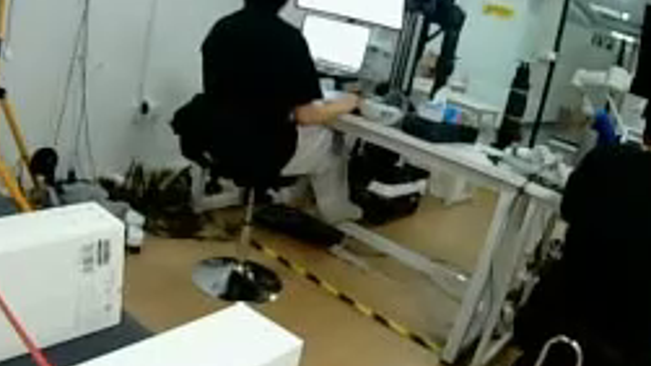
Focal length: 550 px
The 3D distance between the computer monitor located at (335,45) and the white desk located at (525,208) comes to 1.31 metres.
